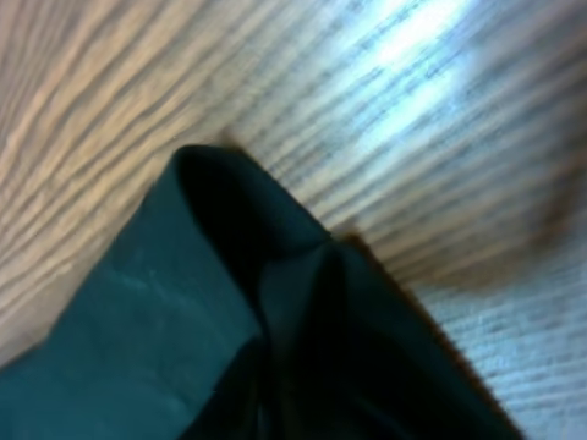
Would the gripper have to move left or right to meet the fabric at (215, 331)?
left
Give the along-axis distance from the fingertip plane to the fabric. (Unit: centimetres) Digits only.
3.2
